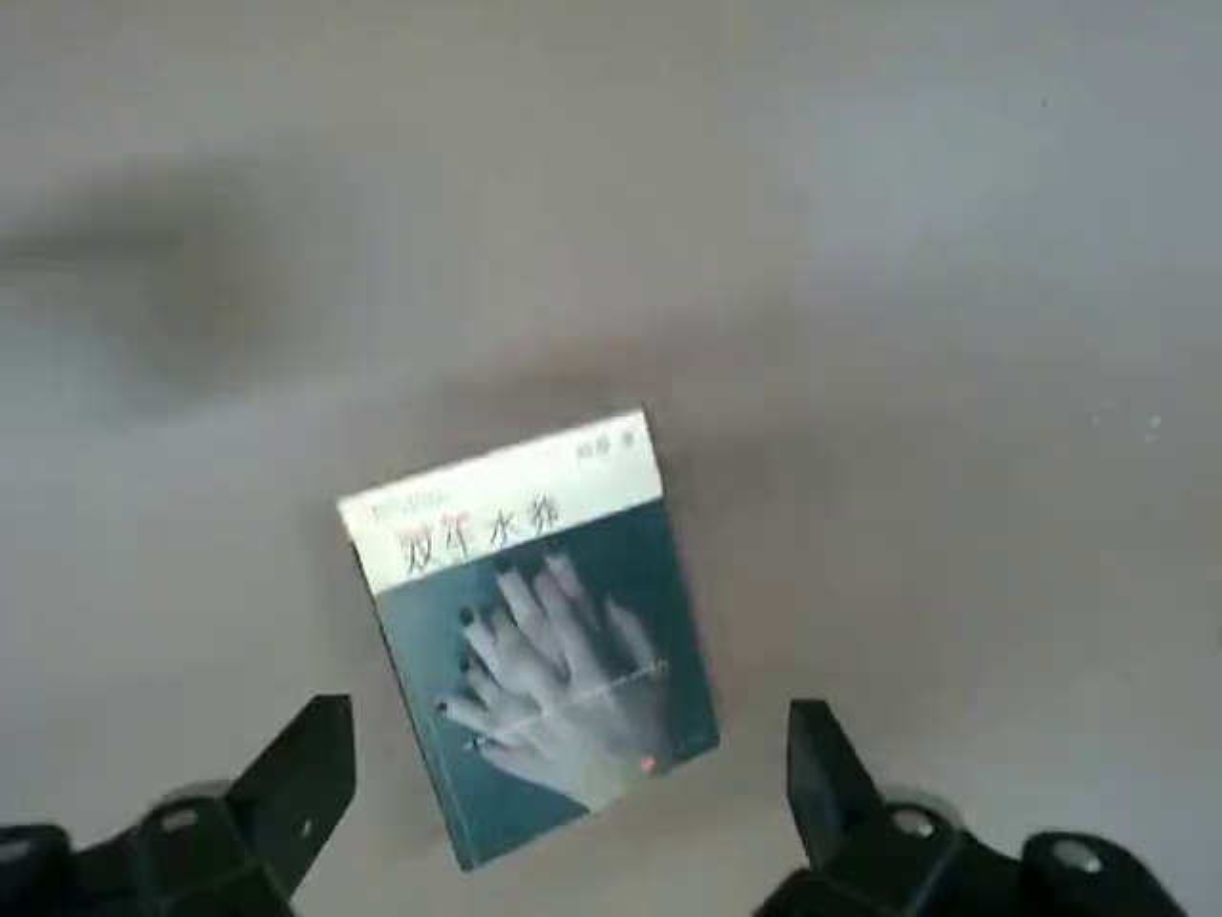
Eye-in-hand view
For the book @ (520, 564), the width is 16.4 centimetres.
